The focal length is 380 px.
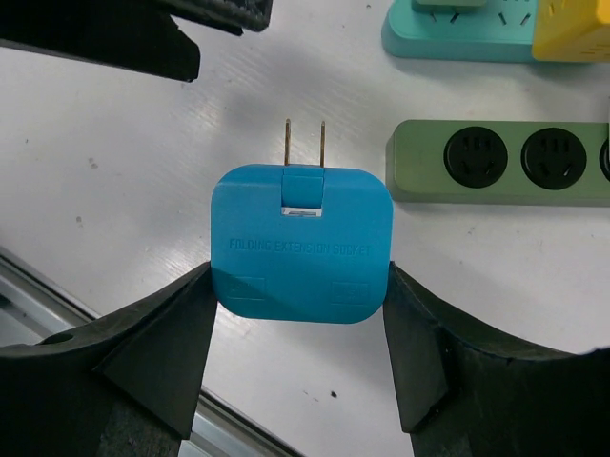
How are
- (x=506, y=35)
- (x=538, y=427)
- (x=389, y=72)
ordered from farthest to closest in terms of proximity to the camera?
(x=389, y=72) > (x=506, y=35) > (x=538, y=427)

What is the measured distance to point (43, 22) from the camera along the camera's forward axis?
125 millimetres

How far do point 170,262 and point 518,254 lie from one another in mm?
231

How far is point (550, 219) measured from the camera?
243 mm

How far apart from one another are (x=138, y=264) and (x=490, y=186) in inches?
9.13

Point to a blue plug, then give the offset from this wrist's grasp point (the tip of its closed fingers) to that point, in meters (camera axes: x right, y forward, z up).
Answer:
(301,243), offset (0.001, -0.017, 0.013)

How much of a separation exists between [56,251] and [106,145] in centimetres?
8.3

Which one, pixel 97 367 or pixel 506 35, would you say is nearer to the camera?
pixel 97 367

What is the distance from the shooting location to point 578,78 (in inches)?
9.82

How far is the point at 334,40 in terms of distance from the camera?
0.859 feet

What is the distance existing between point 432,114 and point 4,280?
31.7 cm

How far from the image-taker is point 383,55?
259 millimetres

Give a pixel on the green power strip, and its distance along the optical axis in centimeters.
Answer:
(496, 162), 21.7 centimeters

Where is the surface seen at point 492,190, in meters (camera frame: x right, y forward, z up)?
(0.105, 0.218, 0.021)

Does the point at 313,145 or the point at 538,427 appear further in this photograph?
the point at 313,145

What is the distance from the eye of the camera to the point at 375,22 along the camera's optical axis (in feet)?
0.86

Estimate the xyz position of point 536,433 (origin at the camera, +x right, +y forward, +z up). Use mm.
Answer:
(31, 51, -29)

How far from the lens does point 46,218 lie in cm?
26.3

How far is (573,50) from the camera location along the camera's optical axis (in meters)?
0.20
